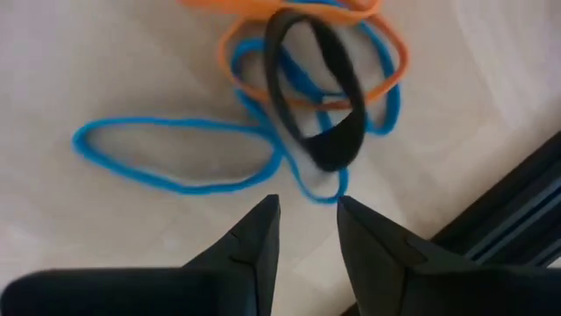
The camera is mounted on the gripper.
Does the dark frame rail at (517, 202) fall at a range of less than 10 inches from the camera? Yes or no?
Yes
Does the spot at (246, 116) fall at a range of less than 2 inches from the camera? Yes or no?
No
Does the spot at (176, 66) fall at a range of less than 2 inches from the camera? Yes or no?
No
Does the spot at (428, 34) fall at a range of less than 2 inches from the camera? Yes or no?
No
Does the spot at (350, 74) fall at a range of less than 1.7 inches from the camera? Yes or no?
No
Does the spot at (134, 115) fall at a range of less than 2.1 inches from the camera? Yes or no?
No
